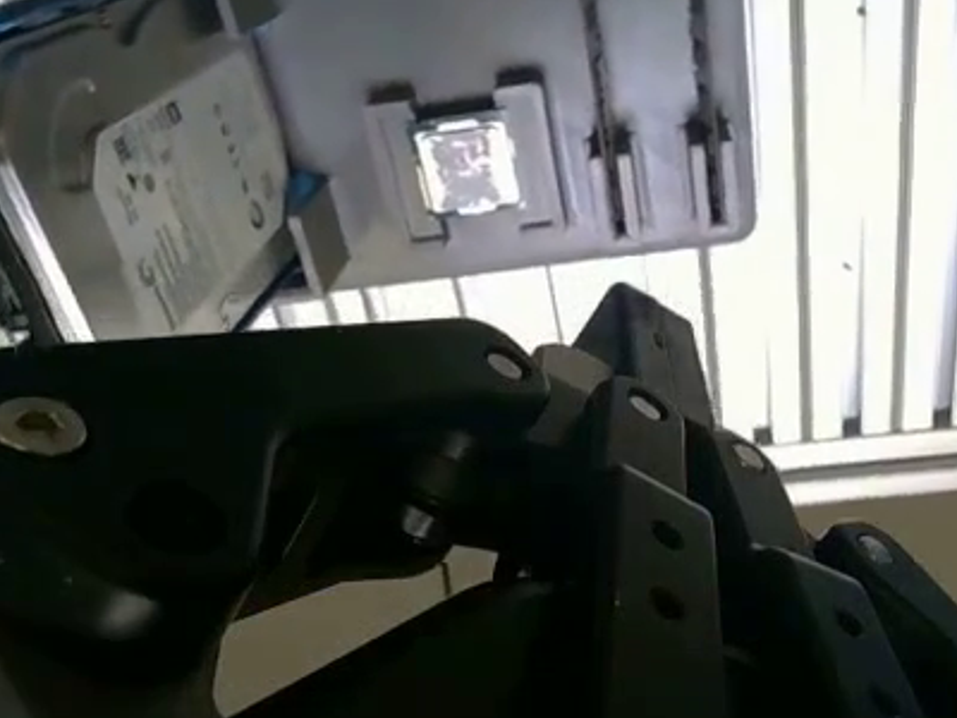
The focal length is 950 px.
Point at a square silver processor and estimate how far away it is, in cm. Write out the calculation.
Location: (467, 156)
Opposite edges: (458, 118), (475, 214)
Size in the image = √((475 − 458)² + (214 − 118)²) = 97 px
Actual size ≈ 3.5 cm
Distance from the camera = focal length × actual size / size in the image = 950 × 3.5 / 97 = 34.3 cm
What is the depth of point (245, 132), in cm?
31.6
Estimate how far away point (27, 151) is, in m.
0.215
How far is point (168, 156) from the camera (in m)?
0.271
